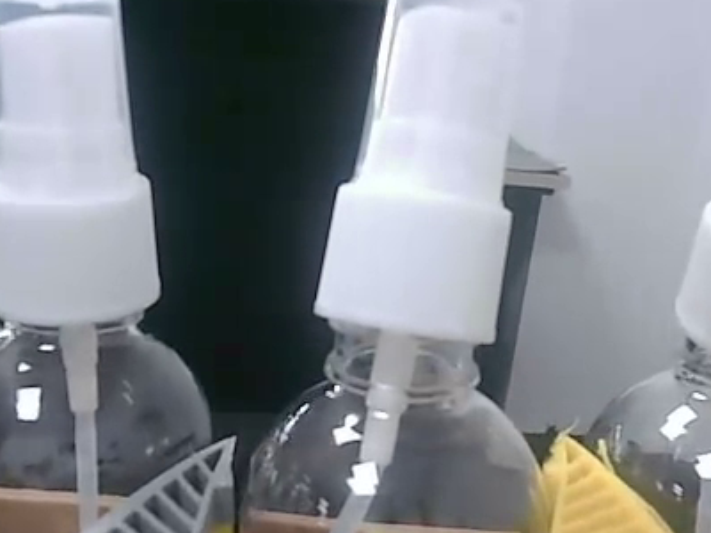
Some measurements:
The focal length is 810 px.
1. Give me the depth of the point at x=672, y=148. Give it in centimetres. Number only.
119.5
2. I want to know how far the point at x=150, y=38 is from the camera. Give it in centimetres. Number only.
37.8
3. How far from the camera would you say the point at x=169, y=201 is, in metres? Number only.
0.423
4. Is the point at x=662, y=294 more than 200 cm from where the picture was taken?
no
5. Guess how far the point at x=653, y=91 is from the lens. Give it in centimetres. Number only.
119.0
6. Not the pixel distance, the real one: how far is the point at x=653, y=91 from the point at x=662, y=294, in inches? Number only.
12.4
